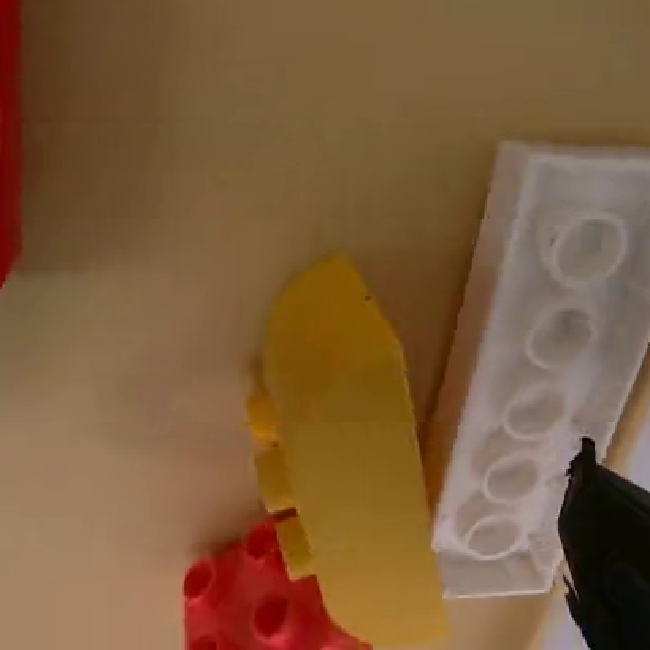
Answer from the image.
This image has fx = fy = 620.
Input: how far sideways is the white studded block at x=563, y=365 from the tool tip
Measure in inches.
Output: 2.1 inches right
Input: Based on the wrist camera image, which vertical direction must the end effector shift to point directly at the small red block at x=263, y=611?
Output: Down
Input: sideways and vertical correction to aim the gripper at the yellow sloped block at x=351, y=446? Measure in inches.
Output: 0.5 inches right, then 0.4 inches up
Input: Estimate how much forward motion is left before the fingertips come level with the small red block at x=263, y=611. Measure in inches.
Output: 0.3 inches
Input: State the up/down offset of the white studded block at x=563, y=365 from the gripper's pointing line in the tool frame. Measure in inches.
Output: 0.4 inches up
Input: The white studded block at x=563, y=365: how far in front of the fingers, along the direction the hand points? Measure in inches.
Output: 0.9 inches
